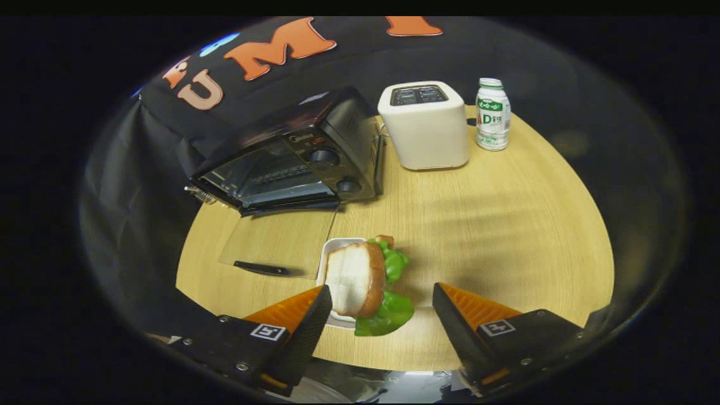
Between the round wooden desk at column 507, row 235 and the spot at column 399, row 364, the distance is 0.27 metres.
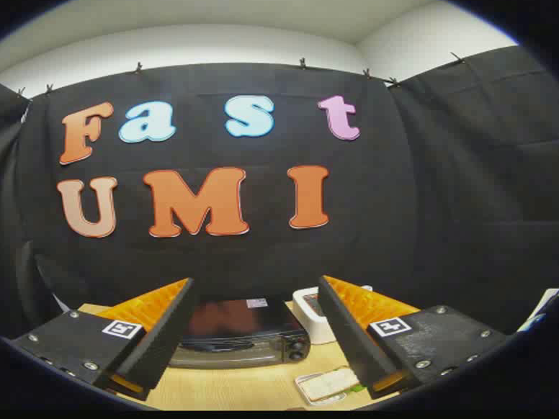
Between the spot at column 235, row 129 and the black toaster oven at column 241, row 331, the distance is 0.79 metres.
